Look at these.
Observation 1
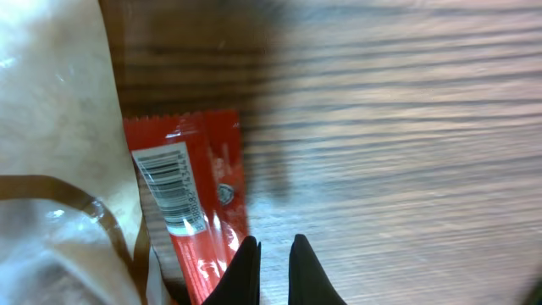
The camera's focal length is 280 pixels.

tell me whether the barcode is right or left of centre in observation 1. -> left
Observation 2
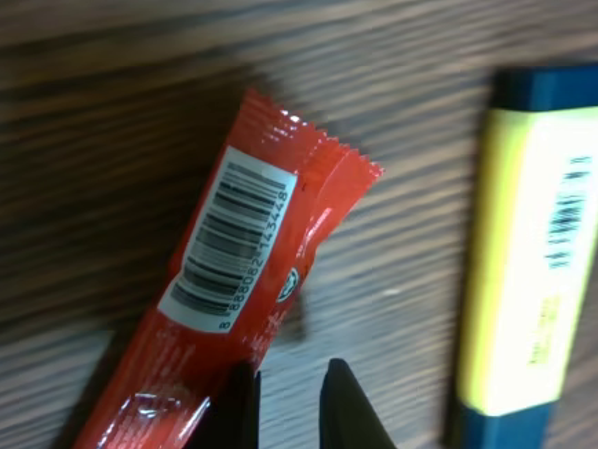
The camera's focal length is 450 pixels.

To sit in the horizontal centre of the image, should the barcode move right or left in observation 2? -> right
